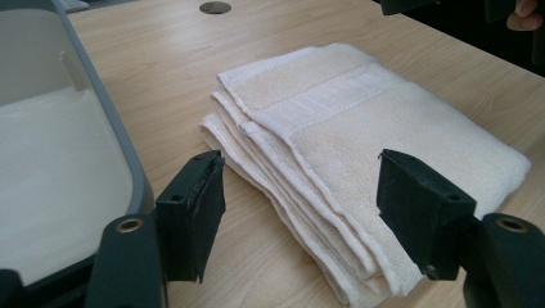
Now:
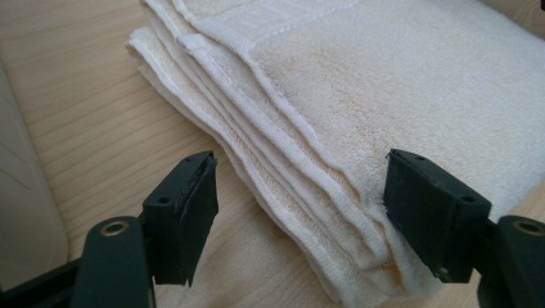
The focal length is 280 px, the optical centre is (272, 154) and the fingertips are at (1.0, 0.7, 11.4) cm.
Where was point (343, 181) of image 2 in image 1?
[347, 222]
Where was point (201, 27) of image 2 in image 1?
[254, 117]
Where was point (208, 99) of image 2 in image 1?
[260, 167]
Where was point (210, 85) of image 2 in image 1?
[261, 157]
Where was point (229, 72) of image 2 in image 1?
[275, 150]
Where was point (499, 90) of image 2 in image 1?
[450, 168]
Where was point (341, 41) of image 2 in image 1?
[347, 132]
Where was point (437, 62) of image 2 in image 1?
[410, 147]
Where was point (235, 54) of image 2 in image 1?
[280, 138]
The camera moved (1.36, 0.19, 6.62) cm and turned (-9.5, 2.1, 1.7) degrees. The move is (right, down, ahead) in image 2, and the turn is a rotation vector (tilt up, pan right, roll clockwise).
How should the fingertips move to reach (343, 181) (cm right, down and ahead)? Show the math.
Same point in image 1: (347, 222)
Lens distortion: small
With the camera's turn undone = (347, 222) rotated by (9.5, -2.1, -1.7) degrees = (336, 172)
Disparity in y = 172 - 181 = -9 px, too small to triangulate
Depth by eye ≈ 9.9 cm
Right of the camera = (x - centre x) * depth / focal length = (343 - 272) * 9.9 / 280 = 2.5 cm
Down from the camera = (y - centre y) * depth / focal length = (181 - 154) * 9.9 / 280 = 1.0 cm
Offset = (right, down, depth) - fingertips = (2.5, 1.0, 9.9) - (1.0, 0.7, 11.4) = (1.5, 0.3, -1.5) cm
Is that point where the fingertips would close? yes
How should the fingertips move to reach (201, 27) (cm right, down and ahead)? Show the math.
Same point in image 1: (254, 117)
Lens distortion: small
With the camera's turn undone = (254, 117) rotated by (9.5, -2.1, -1.7) degrees = (241, 69)
Disparity in y = 69 - 27 = 42 px
Pixels from centre = 69 - 154 = -85 px
Depth = (focal length * move down - pixels from centre * move ahead) / disparity = (280 * 0.19 - (-85) * 6.62) / 42 = (53.2 - (-562.7)) / 42 = 615.9 / 42 = 14.7 cm
Right of the camera = (x - centre x) * depth / focal length = (201 - 272) * 14.7 / 280 = -3.7 cm
Down from the camera = (y - centre y) * depth / focal length = (27 - 154) * 14.7 / 280 = -6.7 cm
Offset = (right, down, depth) - fingertips = (-3.7, -6.7, 14.7) - (1.0, 0.7, 11.4) = (-4.7, -7.4, 3.3) cm
Is that point where the fingertips would close? no
